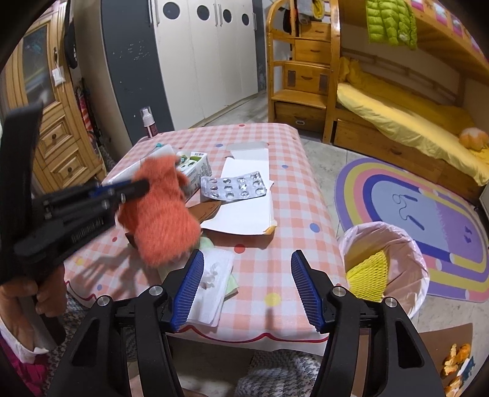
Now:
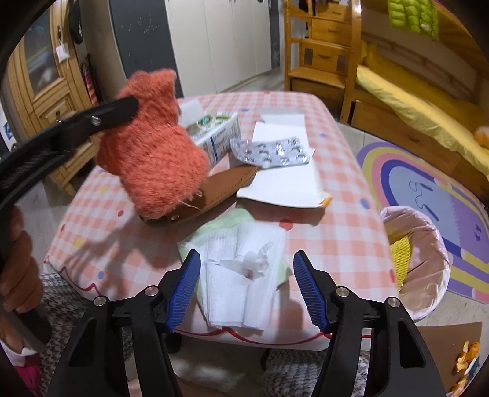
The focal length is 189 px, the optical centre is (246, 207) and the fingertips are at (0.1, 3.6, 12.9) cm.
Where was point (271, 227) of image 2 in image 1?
[225, 251]
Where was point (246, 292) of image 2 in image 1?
[202, 298]
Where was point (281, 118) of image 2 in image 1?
[248, 153]
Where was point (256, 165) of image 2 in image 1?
[220, 200]
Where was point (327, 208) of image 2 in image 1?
[275, 234]
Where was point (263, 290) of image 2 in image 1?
[213, 297]
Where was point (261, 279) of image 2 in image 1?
[212, 289]
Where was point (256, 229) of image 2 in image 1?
[212, 253]
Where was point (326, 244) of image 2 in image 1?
[272, 264]
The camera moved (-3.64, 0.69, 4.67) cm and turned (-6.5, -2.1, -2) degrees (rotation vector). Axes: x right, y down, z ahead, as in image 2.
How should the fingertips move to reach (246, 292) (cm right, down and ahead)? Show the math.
Same point in image 1: (202, 298)
Lens distortion: too large to triangulate
Depth by eye ≈ 11.3 cm
Right of the camera ≈ 0.0 cm
Down from the camera ≈ 5.4 cm
Offset = (right, down, depth) - fingertips = (0.0, 5.4, 11.3) - (0.1, 3.6, 12.9) = (-0.1, 1.8, -1.6) cm
Would the fingertips close on that exact spot? maybe
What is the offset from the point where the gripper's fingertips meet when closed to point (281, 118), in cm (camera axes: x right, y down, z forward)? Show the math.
Same point in image 1: (248, 153)
Lens distortion: too large to triangulate
Depth by eye ≈ 27.3 cm
Right of the camera ≈ 5.5 cm
Down from the camera ≈ -14.3 cm
Offset = (right, down, depth) - fingertips = (5.5, -14.3, 27.3) - (0.1, 3.6, 12.9) = (5.4, -17.9, 14.4) cm
Would the fingertips close on that exact spot? no
